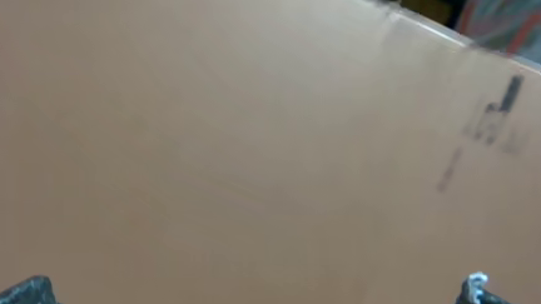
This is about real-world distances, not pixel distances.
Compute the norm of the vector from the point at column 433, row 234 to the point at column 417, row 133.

18.0 centimetres.

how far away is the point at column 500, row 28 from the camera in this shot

224.4 centimetres.

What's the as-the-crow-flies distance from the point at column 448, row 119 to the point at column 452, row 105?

2.4 centimetres.

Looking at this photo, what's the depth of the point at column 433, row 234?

70.8 centimetres.

